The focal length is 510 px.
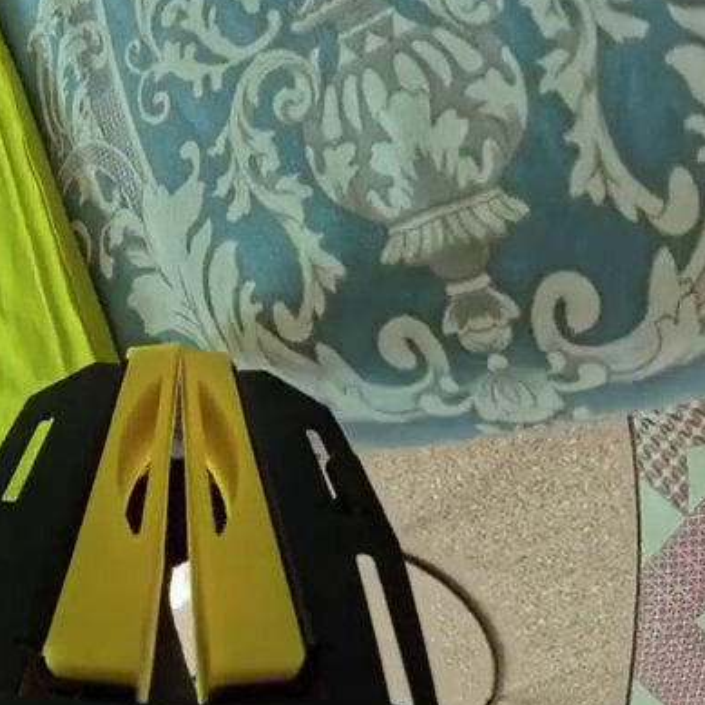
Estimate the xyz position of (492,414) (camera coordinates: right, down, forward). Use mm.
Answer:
(54, 22, 197)

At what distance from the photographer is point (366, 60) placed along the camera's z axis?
174 mm

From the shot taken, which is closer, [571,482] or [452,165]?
[452,165]

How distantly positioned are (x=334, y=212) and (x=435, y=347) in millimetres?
60

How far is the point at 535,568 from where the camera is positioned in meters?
0.81

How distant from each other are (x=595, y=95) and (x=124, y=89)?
0.721ft

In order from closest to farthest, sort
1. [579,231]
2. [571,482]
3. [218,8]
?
[579,231]
[218,8]
[571,482]

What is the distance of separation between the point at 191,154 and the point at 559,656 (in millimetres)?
966

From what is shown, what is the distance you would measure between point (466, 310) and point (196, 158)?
0.14 metres

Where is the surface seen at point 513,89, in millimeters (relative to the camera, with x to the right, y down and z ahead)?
(56, -81, 154)

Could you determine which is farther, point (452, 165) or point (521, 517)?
point (521, 517)

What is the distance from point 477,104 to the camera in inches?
6.29

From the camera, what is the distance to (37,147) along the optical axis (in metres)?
0.28

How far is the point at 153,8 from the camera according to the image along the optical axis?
0.702ft

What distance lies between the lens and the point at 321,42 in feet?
0.59

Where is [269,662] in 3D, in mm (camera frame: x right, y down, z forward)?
(-8, 40, 59)

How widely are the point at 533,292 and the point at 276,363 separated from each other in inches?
4.08

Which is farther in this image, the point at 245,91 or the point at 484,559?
the point at 484,559

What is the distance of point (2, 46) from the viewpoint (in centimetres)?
28.8

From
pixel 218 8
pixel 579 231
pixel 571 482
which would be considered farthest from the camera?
pixel 571 482

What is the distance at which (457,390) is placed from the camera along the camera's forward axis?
18.9 cm

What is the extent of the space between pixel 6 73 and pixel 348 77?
28.6cm

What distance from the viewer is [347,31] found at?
0.17m
